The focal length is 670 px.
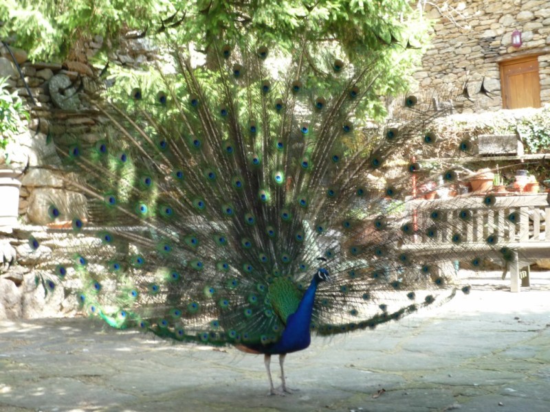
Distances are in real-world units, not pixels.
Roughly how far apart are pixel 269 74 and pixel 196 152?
0.67m

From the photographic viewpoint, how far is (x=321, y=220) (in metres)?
4.07

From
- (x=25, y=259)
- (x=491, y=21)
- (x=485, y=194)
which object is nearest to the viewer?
(x=485, y=194)

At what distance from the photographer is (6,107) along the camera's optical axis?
6059 mm

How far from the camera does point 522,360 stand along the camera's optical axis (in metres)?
4.89

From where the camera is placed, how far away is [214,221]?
4062mm

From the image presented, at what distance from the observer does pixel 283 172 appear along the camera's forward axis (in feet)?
13.5

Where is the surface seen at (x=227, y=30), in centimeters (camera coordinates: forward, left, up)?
(623, 44, 163)

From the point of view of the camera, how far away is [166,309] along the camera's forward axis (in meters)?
3.86

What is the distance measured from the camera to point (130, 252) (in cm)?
396

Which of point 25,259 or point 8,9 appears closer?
point 8,9

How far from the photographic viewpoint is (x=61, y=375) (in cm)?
474

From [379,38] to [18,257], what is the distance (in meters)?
4.88

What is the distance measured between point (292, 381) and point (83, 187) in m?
1.93

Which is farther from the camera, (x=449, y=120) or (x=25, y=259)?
(x=449, y=120)

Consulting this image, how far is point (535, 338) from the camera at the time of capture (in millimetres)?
5730

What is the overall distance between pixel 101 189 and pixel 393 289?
6.03ft

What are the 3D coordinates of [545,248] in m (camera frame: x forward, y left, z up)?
(8.20, -3.30, -0.52)

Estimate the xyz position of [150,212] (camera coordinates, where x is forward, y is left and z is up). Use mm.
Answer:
(4023, 748, -39)

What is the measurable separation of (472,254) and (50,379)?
9.64 ft

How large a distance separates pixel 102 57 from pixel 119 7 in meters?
2.04

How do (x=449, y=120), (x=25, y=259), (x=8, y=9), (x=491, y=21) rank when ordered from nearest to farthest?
(x=8, y=9) < (x=25, y=259) < (x=449, y=120) < (x=491, y=21)

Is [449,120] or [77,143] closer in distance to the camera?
[77,143]
